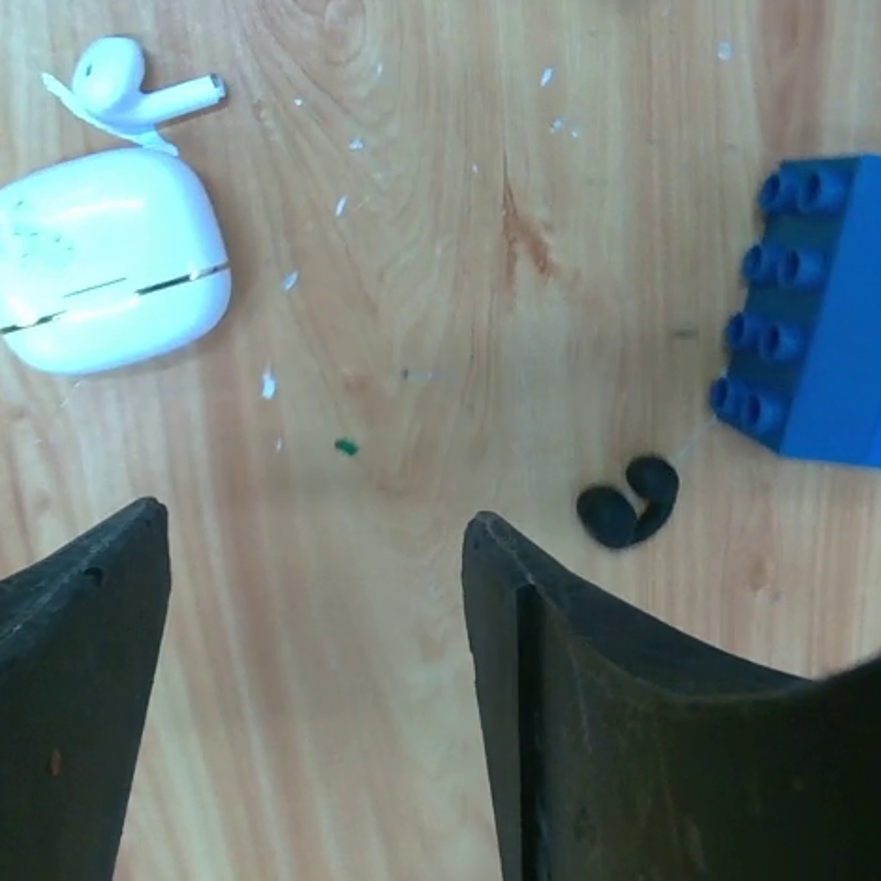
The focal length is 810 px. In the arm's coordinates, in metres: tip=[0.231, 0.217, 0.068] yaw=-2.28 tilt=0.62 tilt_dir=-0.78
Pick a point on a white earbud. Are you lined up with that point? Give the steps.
White earbud: at (106, 100)
Spot straight below the gripper: (312, 439)
Offset right in the picture ~ -0.043 m
Offset up in the picture ~ 0.079 m
Picture right, in the arm's axes = (cos(yaw), sin(yaw)) = (cos(-2.28), sin(-2.28)) = (-0.651, -0.759)
Picture up, in the arm's axes = (-sin(yaw), cos(yaw)) = (0.759, -0.651)
Move = offset right * picture right + offset up * picture up = -0.043 * (-0.651, -0.759) + 0.079 * (0.759, -0.651) = (0.088, -0.019) m
Goal = tip + move = (0.231, 0.217) + (0.088, -0.019) = (0.319, 0.198) m
Length of the move = sqrt(0.088**2 + (-0.019)**2) = 0.090 m
Lined up (within 0.02 m)? 0.090 >= 0.02, so no
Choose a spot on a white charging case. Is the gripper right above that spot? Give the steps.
White charging case: at (102, 269)
Spot straight below the gripper: (312, 439)
Offset right in the picture ~ -0.043 m
Offset up in the picture ~ 0.044 m
Picture right, in the arm's axes = (cos(yaw), sin(yaw)) = (cos(-2.28), sin(-2.28)) = (-0.651, -0.759)
Picture up, in the arm's axes = (-sin(yaw), cos(yaw)) = (0.759, -0.651)
Move = offset right * picture right + offset up * picture up = -0.043 * (-0.651, -0.759) + 0.044 * (0.759, -0.651) = (0.061, 0.004) m
Goal = tip + move = (0.231, 0.217) + (0.061, 0.004) = (0.292, 0.221) m
Length of the move = sqrt(0.061**2 + 0.004**2) = 0.061 m
Lined up (within 0.02 m)? 0.061 >= 0.02, so no
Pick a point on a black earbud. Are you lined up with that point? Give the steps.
Black earbud: at (620, 528)
Spot straight below the gripper: (312, 439)
Offset right in the picture ~ 0.076 m
Offset up in the picture ~ -0.021 m
Picture right, in the arm's axes = (cos(yaw), sin(yaw)) = (cos(-2.28), sin(-2.28)) = (-0.651, -0.759)
Picture up, in the arm's axes = (-sin(yaw), cos(yaw)) = (0.759, -0.651)
Move = offset right * picture right + offset up * picture up = 0.076 * (-0.651, -0.759) + (-0.021) * (0.759, -0.651) = (-0.065, -0.044) m
Goal = tip + move = (0.231, 0.217) + (-0.065, -0.044) = (0.166, 0.173) m
Length of the move = sqrt((-0.065)**2 + (-0.044)**2) = 0.078 m
Lined up (within 0.02 m)? 0.078 >= 0.02, so no
